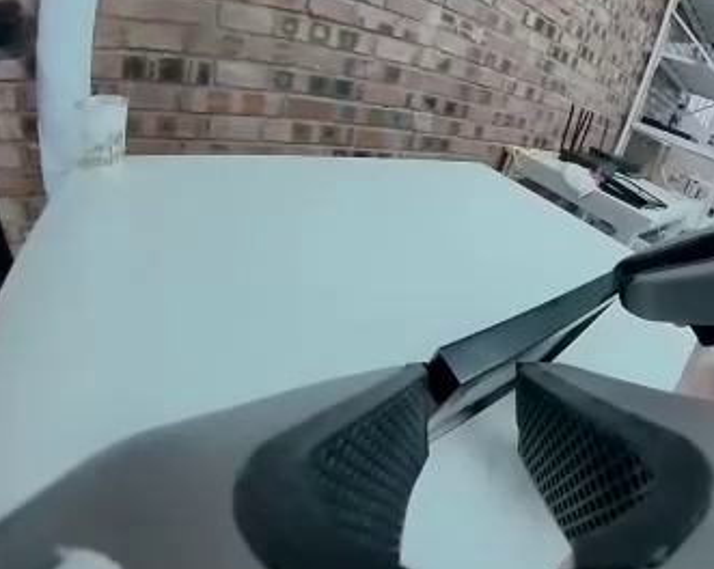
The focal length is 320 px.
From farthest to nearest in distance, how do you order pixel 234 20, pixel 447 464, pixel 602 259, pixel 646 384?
pixel 234 20, pixel 602 259, pixel 646 384, pixel 447 464

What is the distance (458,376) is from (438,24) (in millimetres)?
917

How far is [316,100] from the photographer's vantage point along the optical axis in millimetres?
724

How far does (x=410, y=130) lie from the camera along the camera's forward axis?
2.828 ft

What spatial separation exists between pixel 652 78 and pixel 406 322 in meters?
2.13

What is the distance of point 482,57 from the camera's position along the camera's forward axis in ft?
2.52

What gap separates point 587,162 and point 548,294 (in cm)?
96.2

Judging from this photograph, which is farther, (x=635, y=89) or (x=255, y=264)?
(x=635, y=89)

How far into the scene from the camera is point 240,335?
0.24 meters

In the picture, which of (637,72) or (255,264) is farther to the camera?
(637,72)

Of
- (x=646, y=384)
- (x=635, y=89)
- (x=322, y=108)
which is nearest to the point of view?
(x=646, y=384)

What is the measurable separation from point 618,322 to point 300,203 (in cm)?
40.1

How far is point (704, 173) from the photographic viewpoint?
144.7 centimetres

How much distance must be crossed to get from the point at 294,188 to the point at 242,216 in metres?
0.10

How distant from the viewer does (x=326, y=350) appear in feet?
0.80

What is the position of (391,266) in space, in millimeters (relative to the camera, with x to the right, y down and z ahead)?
(34, -18, 333)

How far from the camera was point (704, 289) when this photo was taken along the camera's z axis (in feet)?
0.33

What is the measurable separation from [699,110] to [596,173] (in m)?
1.92

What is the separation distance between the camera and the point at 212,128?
2.266ft

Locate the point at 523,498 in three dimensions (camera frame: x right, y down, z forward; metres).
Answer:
(0.082, 0.127, 0.160)

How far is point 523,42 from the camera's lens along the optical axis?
2.507 feet

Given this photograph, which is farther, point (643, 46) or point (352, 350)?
point (643, 46)

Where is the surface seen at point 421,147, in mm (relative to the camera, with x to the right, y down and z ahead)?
(178, -409, 911)
